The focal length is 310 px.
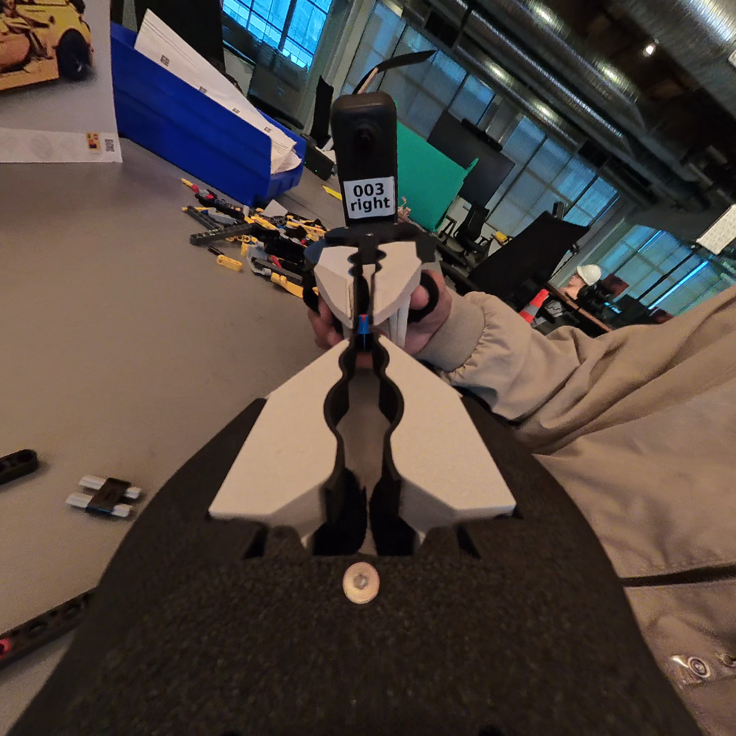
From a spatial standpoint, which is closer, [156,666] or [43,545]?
[156,666]

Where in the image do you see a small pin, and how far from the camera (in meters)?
[362, 323], 0.140 meters

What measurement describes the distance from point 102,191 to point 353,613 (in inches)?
16.80

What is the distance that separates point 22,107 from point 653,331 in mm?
623

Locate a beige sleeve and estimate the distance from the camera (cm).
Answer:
[557,378], 35.5 cm

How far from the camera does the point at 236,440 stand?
0.081m

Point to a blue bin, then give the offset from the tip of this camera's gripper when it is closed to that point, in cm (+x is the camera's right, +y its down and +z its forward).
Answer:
(191, 119), offset (-23.5, -31.5, 25.8)

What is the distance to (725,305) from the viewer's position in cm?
28.9

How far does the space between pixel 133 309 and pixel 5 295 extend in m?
0.060

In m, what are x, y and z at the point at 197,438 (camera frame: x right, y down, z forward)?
(-0.097, 0.040, 0.177)

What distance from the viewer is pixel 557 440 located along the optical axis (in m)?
0.345

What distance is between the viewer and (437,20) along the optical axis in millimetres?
4769

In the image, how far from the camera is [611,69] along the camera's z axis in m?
3.665

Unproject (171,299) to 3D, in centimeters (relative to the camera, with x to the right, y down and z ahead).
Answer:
(-15.8, -5.5, 24.8)

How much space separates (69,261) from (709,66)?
447.7 cm

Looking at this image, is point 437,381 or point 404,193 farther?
point 404,193

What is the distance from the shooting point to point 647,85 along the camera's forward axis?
12.190 ft

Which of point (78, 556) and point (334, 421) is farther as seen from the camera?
point (78, 556)

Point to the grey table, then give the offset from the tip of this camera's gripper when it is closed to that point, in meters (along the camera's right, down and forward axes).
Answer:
(99,318), offset (-0.175, -0.018, 0.048)

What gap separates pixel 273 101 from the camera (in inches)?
189.86

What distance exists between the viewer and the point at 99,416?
0.160 m
